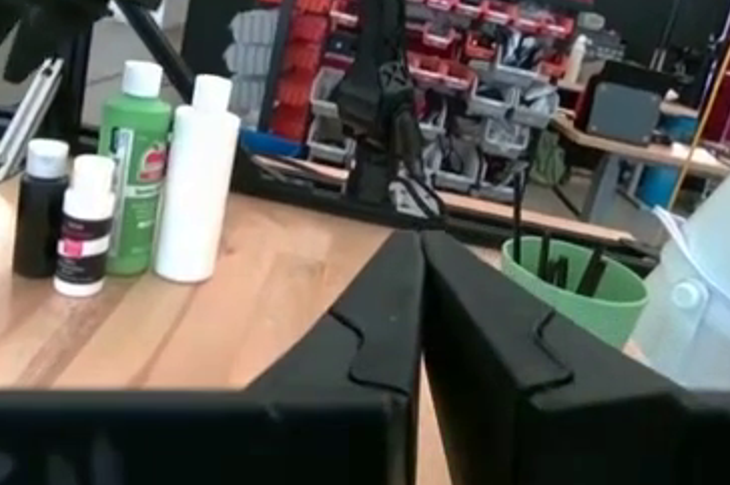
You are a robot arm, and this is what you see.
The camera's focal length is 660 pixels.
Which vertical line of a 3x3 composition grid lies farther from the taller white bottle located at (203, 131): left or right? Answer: right
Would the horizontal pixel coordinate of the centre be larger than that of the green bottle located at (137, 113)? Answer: yes
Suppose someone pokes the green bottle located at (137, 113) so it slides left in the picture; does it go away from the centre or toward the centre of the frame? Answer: away from the centre
